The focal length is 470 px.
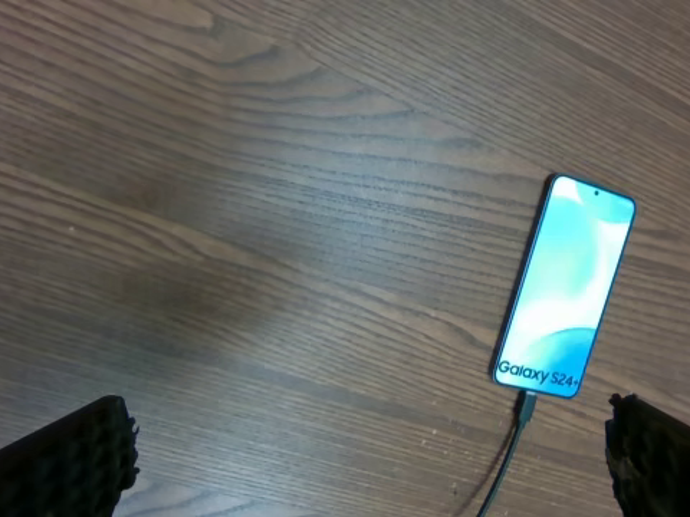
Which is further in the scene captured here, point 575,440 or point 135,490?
point 575,440

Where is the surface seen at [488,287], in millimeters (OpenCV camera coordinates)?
(103, 21, 332)

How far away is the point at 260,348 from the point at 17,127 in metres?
0.19

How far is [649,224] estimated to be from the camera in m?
0.35

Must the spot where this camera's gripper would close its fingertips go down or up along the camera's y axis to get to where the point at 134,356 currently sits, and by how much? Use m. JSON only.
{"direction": "down", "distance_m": 0.027}

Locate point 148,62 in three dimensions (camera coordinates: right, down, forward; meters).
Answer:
(-0.112, -0.112, 0.269)

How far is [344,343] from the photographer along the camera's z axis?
12.41 inches

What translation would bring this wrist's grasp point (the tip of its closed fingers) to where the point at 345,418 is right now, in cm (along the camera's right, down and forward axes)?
(-0.1, 7.7, 22.7)

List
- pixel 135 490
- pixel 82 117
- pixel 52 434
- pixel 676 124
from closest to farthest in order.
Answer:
pixel 52 434
pixel 82 117
pixel 135 490
pixel 676 124

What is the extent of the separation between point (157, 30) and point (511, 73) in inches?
8.89

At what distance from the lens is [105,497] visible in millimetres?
87

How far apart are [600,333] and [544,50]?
8.48 inches

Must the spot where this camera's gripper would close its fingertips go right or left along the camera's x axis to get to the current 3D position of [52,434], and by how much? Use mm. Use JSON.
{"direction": "left", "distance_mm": 48}

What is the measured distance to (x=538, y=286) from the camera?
0.33m

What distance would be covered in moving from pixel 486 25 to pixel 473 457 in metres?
0.31

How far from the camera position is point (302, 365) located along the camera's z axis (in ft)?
1.02

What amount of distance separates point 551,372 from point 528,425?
4.7 cm

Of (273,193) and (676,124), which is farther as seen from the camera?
(676,124)

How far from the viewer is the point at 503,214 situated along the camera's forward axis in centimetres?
32.7

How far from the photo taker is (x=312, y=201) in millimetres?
299

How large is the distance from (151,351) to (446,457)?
0.724 ft

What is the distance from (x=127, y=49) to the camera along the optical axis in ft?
0.87

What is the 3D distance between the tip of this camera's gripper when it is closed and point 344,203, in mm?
219

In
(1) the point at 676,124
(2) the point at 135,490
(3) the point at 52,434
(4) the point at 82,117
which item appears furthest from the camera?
(1) the point at 676,124

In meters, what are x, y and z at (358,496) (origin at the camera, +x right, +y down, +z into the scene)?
(0.010, 0.170, 0.332)

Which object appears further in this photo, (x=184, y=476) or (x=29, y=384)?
(x=184, y=476)

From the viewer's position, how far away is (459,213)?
320 millimetres
